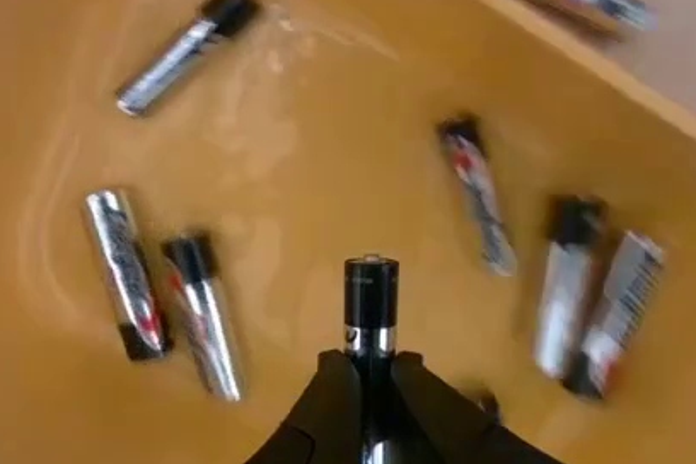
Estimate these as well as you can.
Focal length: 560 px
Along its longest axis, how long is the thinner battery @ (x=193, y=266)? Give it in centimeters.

5.0 centimetres.

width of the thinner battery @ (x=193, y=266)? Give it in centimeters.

1.2 centimetres.

